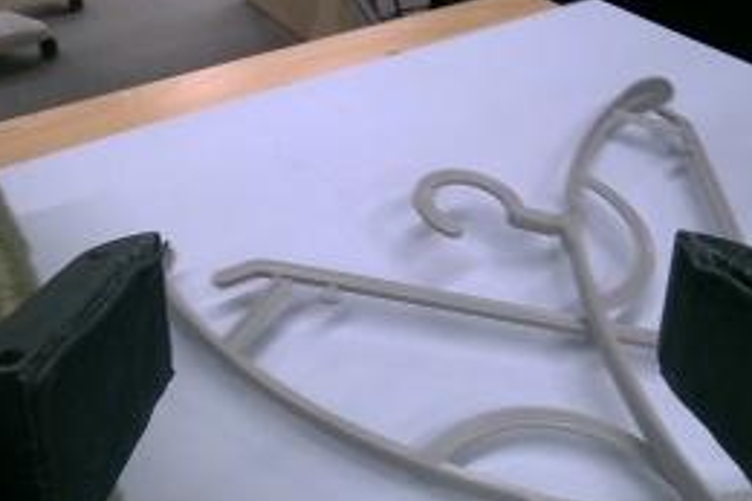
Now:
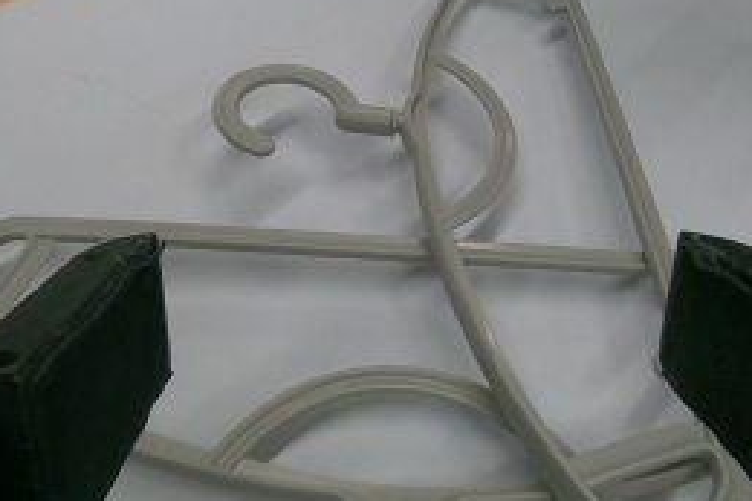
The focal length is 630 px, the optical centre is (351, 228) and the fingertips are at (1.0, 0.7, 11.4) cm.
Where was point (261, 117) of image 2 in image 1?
[446, 208]
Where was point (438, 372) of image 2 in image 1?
[598, 420]
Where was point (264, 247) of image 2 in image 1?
[452, 306]
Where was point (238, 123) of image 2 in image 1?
[434, 209]
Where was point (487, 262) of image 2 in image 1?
[634, 341]
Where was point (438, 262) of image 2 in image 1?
[595, 333]
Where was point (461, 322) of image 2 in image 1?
[617, 382]
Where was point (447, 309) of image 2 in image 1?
[603, 372]
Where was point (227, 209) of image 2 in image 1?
[415, 276]
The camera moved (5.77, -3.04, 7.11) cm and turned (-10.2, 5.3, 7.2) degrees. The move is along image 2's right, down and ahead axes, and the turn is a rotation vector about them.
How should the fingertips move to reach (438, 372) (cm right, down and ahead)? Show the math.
Same point in image 1: (598, 420)
Lens distortion: small
Corrected for the turn = (598, 420) rotated by (10.2, -5.3, -7.2) degrees = (540, 272)
Disparity in x = 540 - 438 = 102 px
Pixels from centre = 540 - 351 = 189 px
Depth = (focal length × move right - pixels from centre × move ahead) / disparity = (630 × 5.77 - 189 × 7.11) / 102 = (3635.1 - 1343.79) / 102 = 2291.31 / 102 = 22.5 cm
Right of the camera = (x - centre x) × depth / focal length = (438 - 351) × 22.5 / 630 = 3.1 cm
Down from the camera = (y - centre y) × depth / focal length = (372 - 228) × 22.5 / 630 = 5.1 cm
From the fingertips = (right, down, depth) - fingertips = (3.1, 5.1, 22.5) - (1.0, 0.7, 11.4) = (2.1, 4.4, 11.1) cm
If I closed now, would that point be between the fingertips? no
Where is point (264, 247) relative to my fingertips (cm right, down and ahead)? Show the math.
Same point in image 1: (452, 306)
Lens distortion: small
Corrected for the turn = (452, 306) rotated by (10.2, -5.3, -7.2) degrees = (394, 184)
Disparity in x = 394 - 264 = 130 px
Pixels from centre = 394 - 351 = 43 px
Depth = (focal length × move right - pixels from centre × move ahead) / disparity = (630 × 5.77 - 43 × 7.11) / 130 = (3635.1 - 305.73) / 130 = 3329.37 / 130 = 25.6 cm
Right of the camera = (x - centre x) × depth / focal length = (264 - 351) × 25.6 / 630 = -3.5 cm
Down from the camera = (y - centre y) × depth / focal length = (247 - 228) × 25.6 / 630 = 0.8 cm
From the fingertips = (right, down, depth) - fingertips = (-3.5, 0.8, 25.6) - (1.0, 0.7, 11.4) = (-4.5, 0.1, 14.2) cm
If I closed now, would that point be between the fingertips? no
